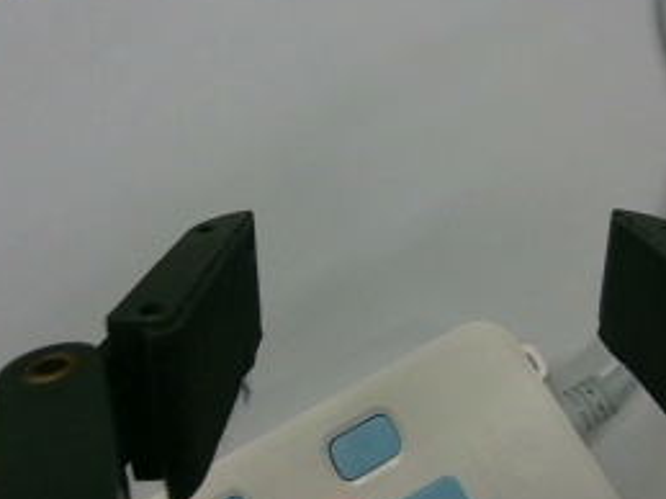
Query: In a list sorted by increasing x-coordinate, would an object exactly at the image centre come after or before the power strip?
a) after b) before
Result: b) before
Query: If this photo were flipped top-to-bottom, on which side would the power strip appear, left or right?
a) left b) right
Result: b) right
